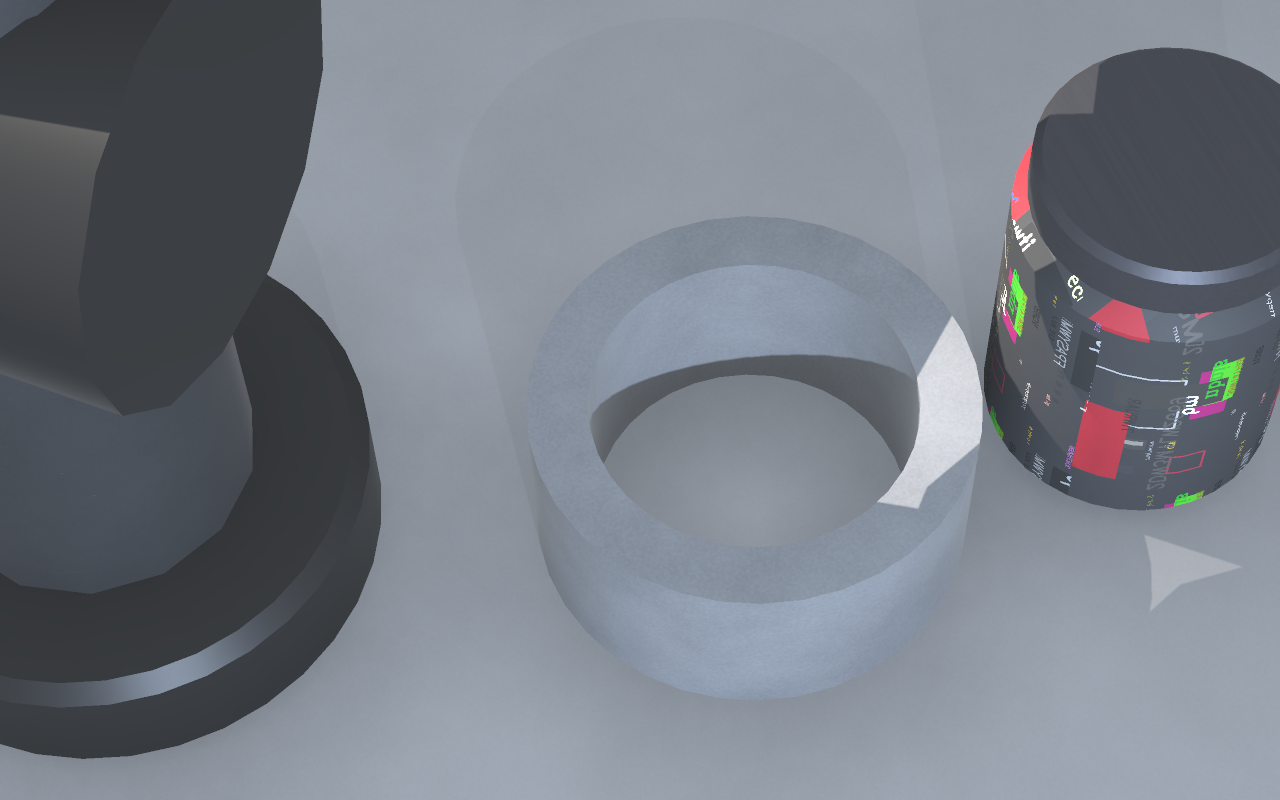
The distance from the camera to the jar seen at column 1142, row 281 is 58.9 centimeters.
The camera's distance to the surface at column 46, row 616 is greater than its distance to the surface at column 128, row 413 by 10.2 centimeters.
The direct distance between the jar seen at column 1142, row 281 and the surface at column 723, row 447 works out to 13.2 centimeters.
